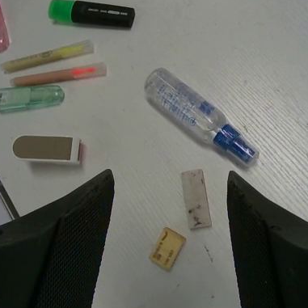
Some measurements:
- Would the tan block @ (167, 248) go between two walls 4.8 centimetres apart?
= Yes
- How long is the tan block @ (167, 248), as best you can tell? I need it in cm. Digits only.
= 3.5
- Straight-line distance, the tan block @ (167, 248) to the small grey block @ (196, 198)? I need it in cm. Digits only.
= 5.4
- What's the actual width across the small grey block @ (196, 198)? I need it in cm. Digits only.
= 2.2
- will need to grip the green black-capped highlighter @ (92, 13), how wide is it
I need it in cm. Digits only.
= 2.6
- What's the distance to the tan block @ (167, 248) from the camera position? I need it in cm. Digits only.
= 29.4
